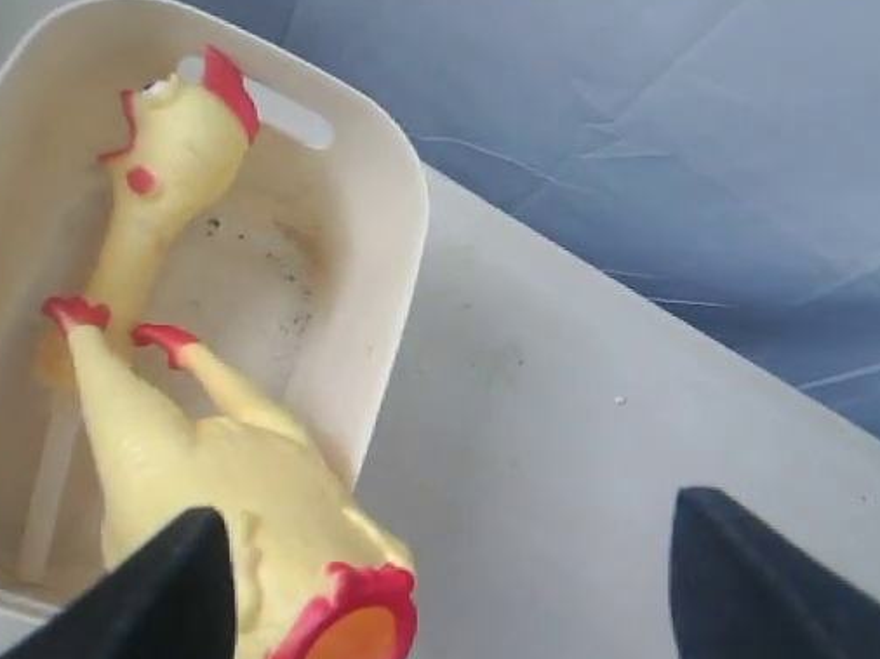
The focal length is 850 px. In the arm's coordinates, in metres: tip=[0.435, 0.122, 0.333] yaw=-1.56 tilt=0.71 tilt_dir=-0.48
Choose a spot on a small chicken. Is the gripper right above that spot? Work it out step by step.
Small chicken: pixel (171, 143)
Going straight down, the gripper lands at: (163, 560)
Gap right in the picture ≈ -0.027 m
Gap up in the picture ≈ 0.174 m
Picture right, in the arm's axes = (cos(yaw), sin(yaw)) = (cos(-1.56), sin(-1.56)) = (0.011, -1.000)
Picture up, in the arm's axes = (-sin(yaw), cos(yaw)) = (1.000, 0.011)
Move = gap right * picture right + gap up * picture up = -0.027 * (0.011, -1.000) + 0.174 * (1.000, 0.011) = (0.174, 0.029) m
New position = tip + move = (0.435, 0.122) + (0.174, 0.029) = (0.609, 0.151) m
Distance to move = sqrt(0.174^2 + 0.029^2) = 0.176 m
Lined up (within 0.02 m)? 0.176 >= 0.02, so no
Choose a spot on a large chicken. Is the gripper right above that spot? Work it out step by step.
Large chicken: pixel (223, 473)
Going straight down, the gripper lands at: (163, 560)
Gap right in the picture ≈ -0.006 m, after correcting for the viewing angle (in raw pixels, the point is right of the landing spot)
Gap up in the picture ≈ 0.027 m
Picture right, in the arm's axes = (cos(yaw), sin(yaw)) = (cos(-1.56), sin(-1.56)) = (0.011, -1.000)
Picture up, in the arm's axes = (-sin(yaw), cos(yaw)) = (1.000, 0.011)
Move = gap right * picture right + gap up * picture up = -0.006 * (0.011, -1.000) + 0.027 * (1.000, 0.011) = (0.027, 0.006) m
New position = tip + move = (0.435, 0.122) + (0.027, 0.006) = (0.462, 0.128) m
Distance to move = sqrt(0.027^2 + 0.006^2) = 0.028 m
Lined up (within 0.02 m)? 0.028 >= 0.02, so no
